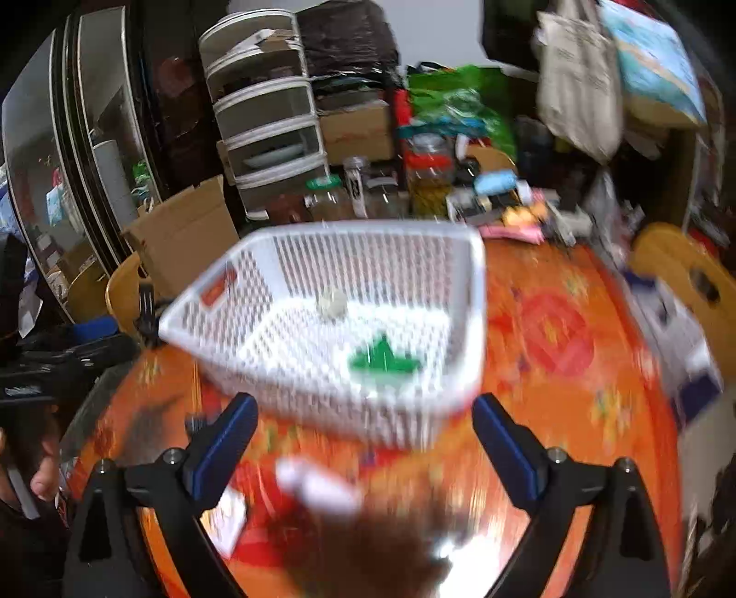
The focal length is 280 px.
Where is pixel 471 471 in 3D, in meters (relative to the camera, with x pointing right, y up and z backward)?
(0.096, -0.139, -0.214)

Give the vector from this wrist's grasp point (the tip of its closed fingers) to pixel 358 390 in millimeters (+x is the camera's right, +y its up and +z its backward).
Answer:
(-5, -6, -28)

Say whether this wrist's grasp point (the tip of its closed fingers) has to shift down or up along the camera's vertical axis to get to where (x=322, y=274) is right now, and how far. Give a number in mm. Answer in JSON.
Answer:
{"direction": "up", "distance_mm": 94}

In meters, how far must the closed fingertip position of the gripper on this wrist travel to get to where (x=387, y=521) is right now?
0.153

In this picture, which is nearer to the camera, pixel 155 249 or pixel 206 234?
pixel 155 249

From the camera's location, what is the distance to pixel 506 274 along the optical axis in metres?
0.412

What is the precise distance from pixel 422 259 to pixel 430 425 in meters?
0.193

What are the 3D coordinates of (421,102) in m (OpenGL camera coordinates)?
(0.212, 0.797, -0.819)

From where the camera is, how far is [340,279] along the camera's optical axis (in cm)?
38.0

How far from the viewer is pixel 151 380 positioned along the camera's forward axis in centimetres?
35.8

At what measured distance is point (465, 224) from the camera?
1.676ft

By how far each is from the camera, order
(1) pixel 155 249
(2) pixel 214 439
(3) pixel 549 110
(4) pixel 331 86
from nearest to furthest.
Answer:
(2) pixel 214 439 < (1) pixel 155 249 < (3) pixel 549 110 < (4) pixel 331 86

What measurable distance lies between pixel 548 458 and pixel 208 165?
1.362 metres

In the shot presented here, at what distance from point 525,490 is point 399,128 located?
1096 mm

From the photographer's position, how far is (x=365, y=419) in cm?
20.4

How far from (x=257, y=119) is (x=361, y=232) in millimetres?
419

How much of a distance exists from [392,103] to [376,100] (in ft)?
0.230

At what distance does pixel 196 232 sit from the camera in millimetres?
490

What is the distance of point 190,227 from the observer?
475 mm

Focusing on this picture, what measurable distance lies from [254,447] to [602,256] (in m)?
0.674

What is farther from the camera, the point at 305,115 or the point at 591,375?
the point at 305,115

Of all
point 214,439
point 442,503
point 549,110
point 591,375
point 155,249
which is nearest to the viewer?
point 214,439

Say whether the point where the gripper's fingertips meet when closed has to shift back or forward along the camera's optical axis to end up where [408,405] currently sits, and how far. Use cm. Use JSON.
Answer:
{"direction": "forward", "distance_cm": 2.3}

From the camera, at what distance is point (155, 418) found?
30.1 centimetres

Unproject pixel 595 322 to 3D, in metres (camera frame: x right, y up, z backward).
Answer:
(0.330, -0.009, -0.305)

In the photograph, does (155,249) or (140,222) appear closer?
(140,222)

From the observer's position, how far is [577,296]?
34.9 cm
